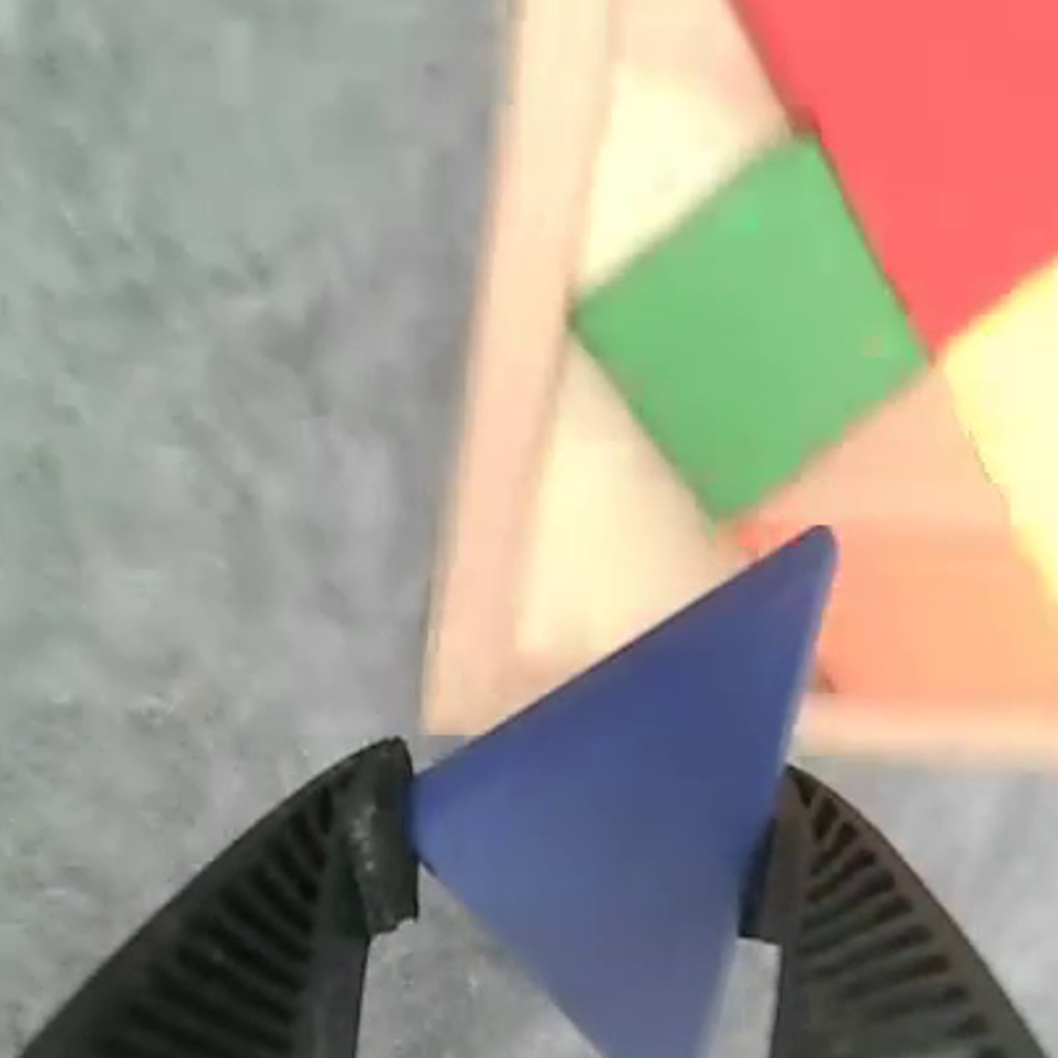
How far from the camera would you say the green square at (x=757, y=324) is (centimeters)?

15 cm

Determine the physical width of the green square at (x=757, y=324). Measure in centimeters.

4 cm

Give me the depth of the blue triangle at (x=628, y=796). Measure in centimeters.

12 cm

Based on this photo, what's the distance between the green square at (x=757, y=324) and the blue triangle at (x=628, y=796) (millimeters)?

68 mm

